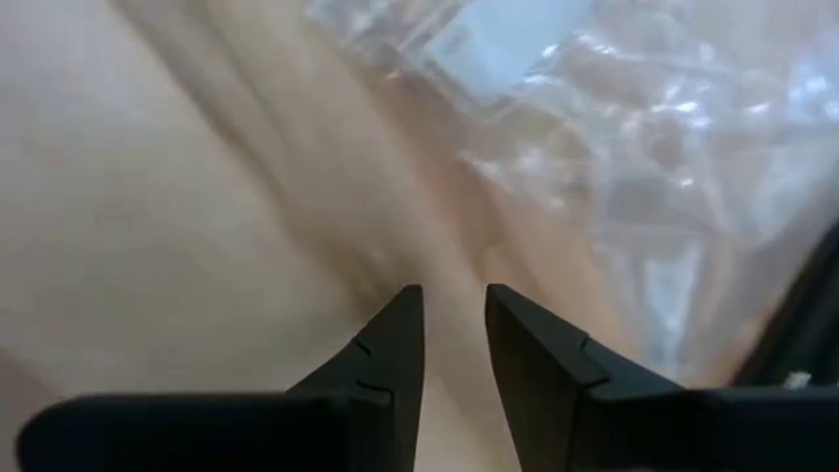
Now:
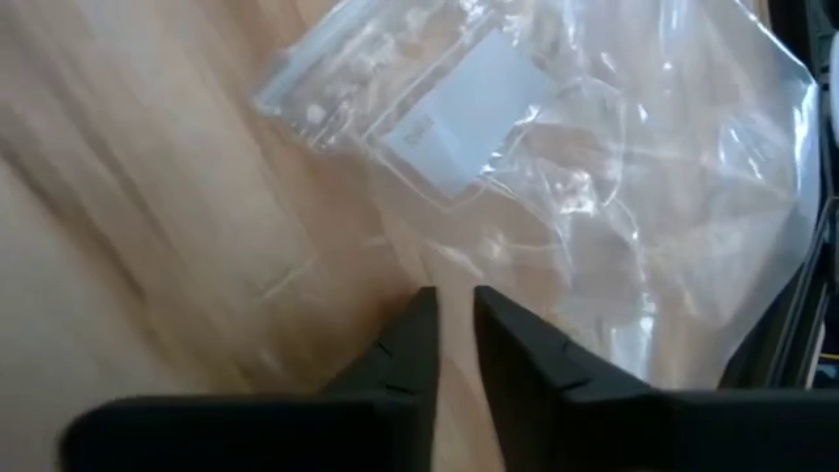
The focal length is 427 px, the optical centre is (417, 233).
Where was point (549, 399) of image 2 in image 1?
on the gripper
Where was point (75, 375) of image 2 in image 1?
[241, 264]
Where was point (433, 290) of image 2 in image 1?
on the gripper
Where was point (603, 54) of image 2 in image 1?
out of view
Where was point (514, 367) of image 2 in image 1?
on the gripper
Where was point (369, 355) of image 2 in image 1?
on the gripper
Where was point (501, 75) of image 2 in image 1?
out of view
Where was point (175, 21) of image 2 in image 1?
out of view
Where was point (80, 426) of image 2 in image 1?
on the gripper
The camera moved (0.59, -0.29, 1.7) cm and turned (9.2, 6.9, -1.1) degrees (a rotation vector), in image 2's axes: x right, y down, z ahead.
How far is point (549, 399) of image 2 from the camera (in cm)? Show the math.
Match in image 1: it moves with the camera, so can't triangulate
Depth by eye ≈ 6.1 cm
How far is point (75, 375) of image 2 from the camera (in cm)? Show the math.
Match in image 1: (241, 264)
Lens distortion: small
With the camera's turn undone = (241, 264) rotated by (-9.2, -6.9, 1.1) degrees = (170, 334)
Parallax in x = 170 - 75 = 95 px
Pixels from centre = 170 - 417 = -247 px
Depth = (focal length * move right - pixels from centre * move ahead) / parallax = (427 * 0.59 - (-247) * 1.7) / 95 = (251.93 - (-419.9)) / 95 = 671.83 / 95 = 7.1 cm
